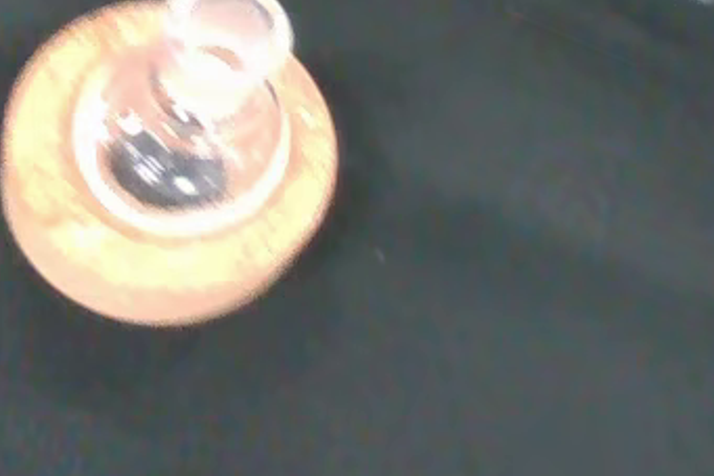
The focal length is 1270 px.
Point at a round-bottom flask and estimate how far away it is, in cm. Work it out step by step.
Location: (179, 122)
Opposite edges: (78, 102), (281, 106)
Size in pixels = √((281 - 78)² + (106 - 102)²) = 203 px
Actual size ≈ 4.8 cm
Distance from the camera = focal length × actual size / size in pixels = 1270 × 4.8 / 203 = 30.0 cm
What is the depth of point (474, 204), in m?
0.38
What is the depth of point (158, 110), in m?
0.29
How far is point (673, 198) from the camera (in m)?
0.40
